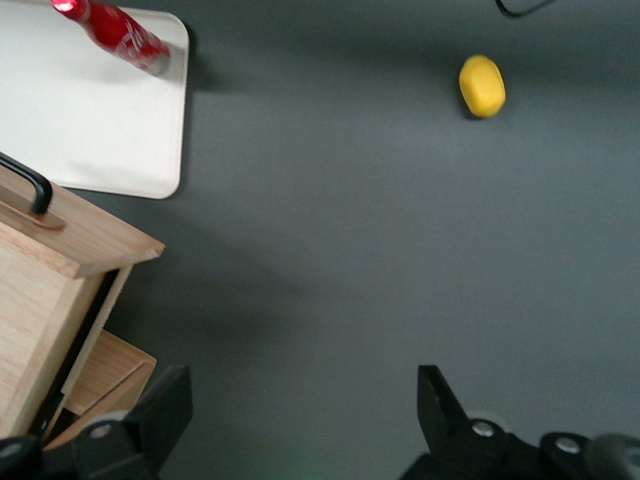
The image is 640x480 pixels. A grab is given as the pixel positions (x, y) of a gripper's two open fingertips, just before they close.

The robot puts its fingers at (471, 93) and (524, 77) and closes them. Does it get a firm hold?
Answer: No

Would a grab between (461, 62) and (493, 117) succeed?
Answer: Yes

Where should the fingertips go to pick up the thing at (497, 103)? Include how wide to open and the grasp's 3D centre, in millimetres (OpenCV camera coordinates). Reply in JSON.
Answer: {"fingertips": [[448, 99], [507, 77]], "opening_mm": 89, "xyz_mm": [222, -220, 553]}

